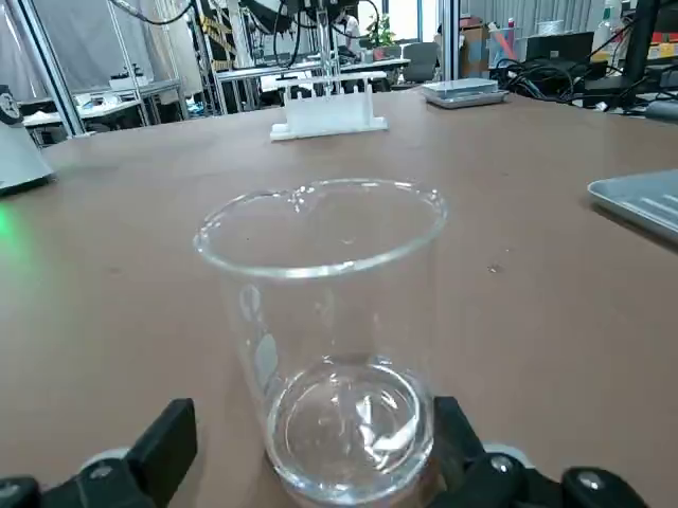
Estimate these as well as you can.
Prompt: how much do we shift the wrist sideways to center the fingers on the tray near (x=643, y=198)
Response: right by 26.2 cm

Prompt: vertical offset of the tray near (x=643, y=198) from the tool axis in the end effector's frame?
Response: up by 8.1 cm

